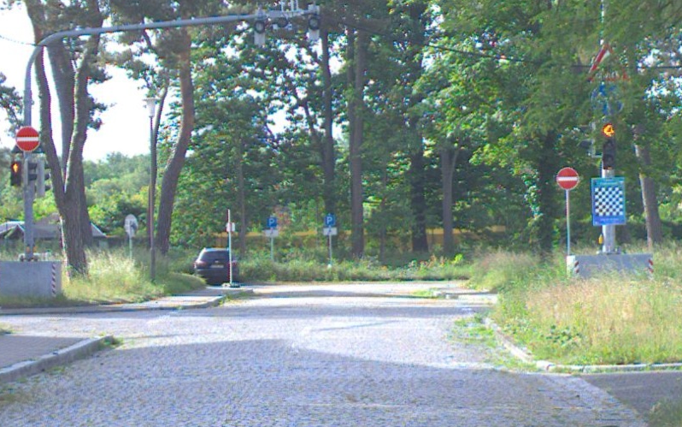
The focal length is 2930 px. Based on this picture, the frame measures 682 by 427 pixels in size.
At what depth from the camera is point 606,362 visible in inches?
1365

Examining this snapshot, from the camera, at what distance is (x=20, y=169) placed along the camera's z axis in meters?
73.1

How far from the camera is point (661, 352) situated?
34177mm

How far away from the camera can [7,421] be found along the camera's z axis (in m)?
26.3

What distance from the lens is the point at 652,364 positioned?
33.9 metres

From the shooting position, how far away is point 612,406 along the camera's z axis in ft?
90.7

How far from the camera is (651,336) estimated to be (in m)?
34.9

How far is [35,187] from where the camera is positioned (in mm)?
70137
